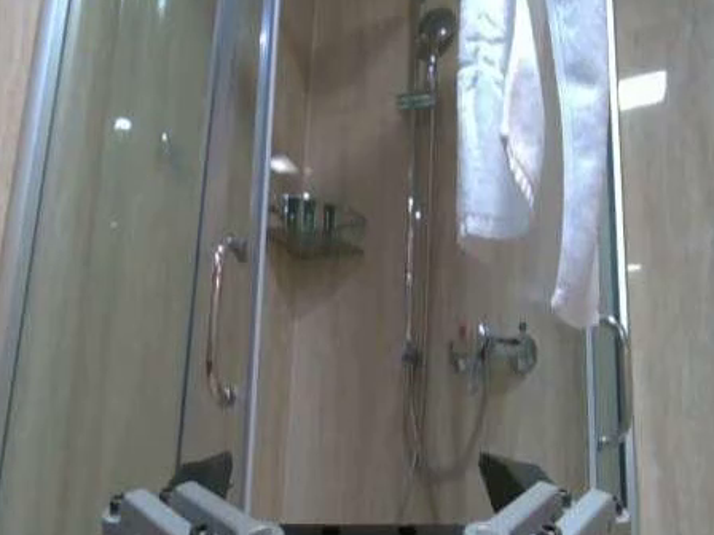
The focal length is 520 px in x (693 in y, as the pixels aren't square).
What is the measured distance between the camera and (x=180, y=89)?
2.240 ft

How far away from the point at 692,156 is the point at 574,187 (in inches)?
33.05

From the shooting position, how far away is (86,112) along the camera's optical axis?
0.752 metres

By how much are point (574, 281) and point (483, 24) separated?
0.245 m

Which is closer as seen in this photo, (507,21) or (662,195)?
(507,21)

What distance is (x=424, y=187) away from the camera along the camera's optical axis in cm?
138.7

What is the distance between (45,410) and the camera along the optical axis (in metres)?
0.661

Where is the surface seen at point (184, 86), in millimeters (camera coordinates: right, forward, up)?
(-231, 682, 180)

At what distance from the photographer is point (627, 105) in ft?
4.041

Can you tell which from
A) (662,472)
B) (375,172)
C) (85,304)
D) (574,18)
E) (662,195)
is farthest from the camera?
(375,172)

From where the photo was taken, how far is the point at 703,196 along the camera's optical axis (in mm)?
1121

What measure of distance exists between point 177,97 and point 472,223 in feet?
1.323

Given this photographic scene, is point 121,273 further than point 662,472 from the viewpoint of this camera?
No

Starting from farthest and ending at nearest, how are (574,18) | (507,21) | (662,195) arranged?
1. (662,195)
2. (507,21)
3. (574,18)

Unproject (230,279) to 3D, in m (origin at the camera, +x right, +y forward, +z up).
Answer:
(-0.148, 0.590, -0.010)

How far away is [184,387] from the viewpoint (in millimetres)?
573

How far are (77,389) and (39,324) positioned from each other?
0.401 feet

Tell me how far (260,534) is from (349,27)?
1.621 metres

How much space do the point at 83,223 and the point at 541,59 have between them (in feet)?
1.977

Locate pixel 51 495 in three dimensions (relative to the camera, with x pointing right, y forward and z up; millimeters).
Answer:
(-385, 622, -215)

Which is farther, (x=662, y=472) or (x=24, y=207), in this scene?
(x=662, y=472)

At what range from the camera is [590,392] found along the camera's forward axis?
0.742m

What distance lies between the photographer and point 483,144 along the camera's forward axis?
567mm
